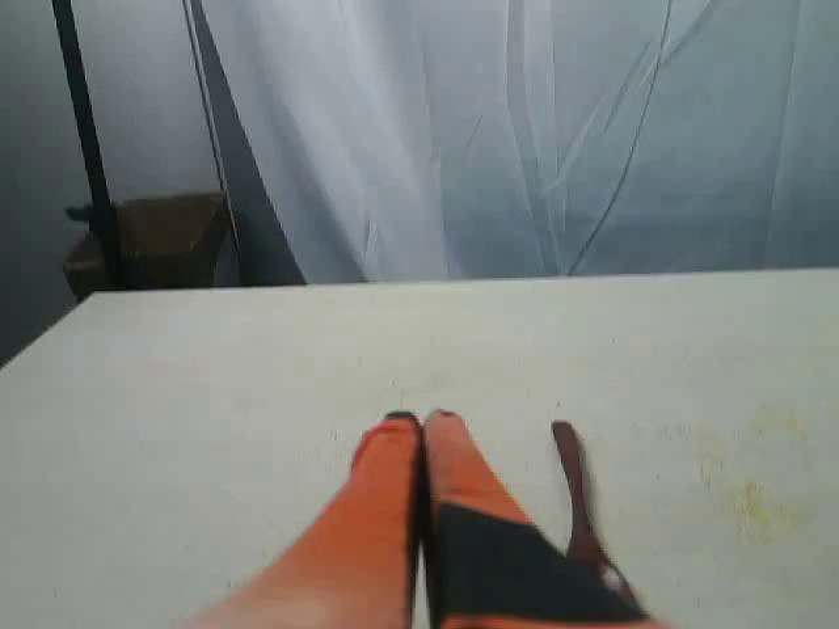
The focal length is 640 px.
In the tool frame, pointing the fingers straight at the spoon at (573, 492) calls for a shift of 0.09 meters to the right and 0.19 meters down.
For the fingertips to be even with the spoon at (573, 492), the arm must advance 0.23 meters.
